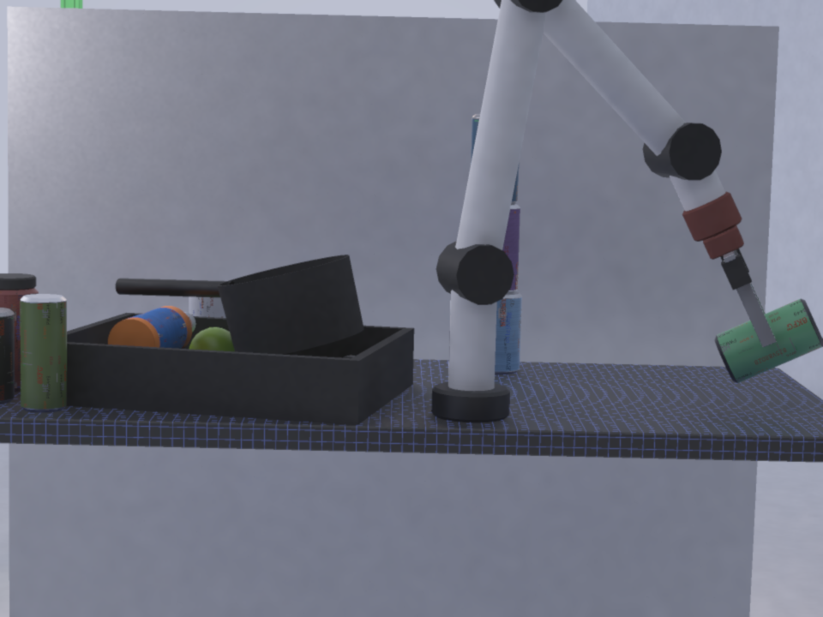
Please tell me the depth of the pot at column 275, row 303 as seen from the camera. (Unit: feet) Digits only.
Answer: 6.9
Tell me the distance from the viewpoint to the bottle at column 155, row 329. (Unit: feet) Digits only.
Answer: 6.8
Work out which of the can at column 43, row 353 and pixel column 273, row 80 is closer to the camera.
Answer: can at column 43, row 353
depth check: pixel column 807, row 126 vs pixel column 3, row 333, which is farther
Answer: pixel column 807, row 126
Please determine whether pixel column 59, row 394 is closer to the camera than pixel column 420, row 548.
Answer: Yes
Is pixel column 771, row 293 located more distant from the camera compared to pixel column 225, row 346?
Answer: Yes
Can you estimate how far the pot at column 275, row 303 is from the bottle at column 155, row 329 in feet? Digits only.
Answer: 0.5
